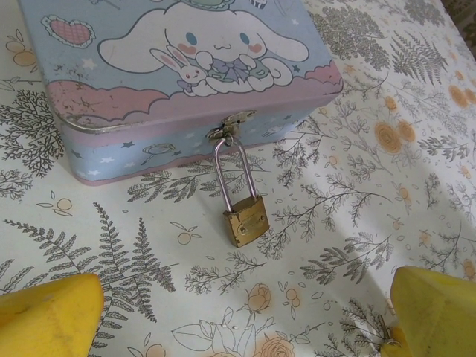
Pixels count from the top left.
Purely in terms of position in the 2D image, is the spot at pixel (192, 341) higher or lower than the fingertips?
lower

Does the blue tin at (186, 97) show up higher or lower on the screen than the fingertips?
higher

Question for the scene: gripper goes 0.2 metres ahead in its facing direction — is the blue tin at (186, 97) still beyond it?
no

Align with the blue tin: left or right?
left

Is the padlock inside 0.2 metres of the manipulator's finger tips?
yes

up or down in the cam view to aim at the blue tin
up

